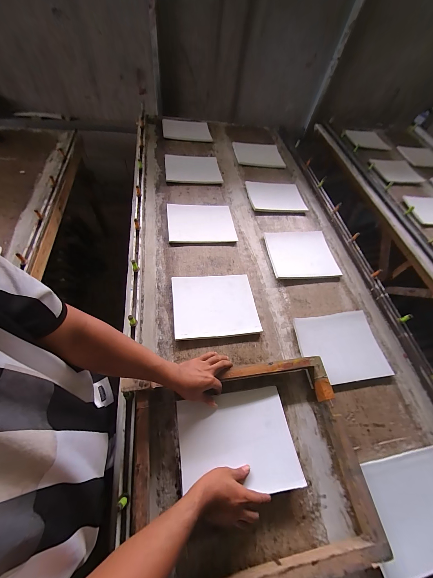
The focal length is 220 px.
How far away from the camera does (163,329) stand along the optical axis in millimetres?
655

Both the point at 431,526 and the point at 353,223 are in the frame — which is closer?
the point at 431,526

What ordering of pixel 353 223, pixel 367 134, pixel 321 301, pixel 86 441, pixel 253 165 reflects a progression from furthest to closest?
pixel 353 223 → pixel 367 134 → pixel 253 165 → pixel 321 301 → pixel 86 441

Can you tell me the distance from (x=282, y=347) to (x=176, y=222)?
0.595m

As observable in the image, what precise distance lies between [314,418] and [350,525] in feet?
0.672

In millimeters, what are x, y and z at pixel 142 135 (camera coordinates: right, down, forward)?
(-342, -706, 1000)

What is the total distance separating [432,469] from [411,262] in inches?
32.12

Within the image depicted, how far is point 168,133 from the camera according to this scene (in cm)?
107.9

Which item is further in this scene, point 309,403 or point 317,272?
point 317,272

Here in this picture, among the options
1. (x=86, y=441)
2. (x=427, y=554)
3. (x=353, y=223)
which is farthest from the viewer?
(x=353, y=223)

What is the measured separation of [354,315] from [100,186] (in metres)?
1.606

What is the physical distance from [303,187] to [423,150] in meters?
0.989

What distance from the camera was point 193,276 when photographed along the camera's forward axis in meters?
0.749

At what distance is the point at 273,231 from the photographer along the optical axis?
0.918 m

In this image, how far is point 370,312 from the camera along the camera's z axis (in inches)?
30.16

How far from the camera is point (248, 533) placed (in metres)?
0.456

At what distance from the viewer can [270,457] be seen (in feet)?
1.654

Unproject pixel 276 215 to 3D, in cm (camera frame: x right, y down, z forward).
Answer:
(26.3, -32.6, 96.0)

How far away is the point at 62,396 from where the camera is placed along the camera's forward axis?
0.336 meters

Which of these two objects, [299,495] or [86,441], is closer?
[86,441]

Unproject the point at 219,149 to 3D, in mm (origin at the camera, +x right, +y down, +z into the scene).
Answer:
(16, -719, 1125)

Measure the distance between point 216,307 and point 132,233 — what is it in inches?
15.77

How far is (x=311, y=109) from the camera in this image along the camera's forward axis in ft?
4.937
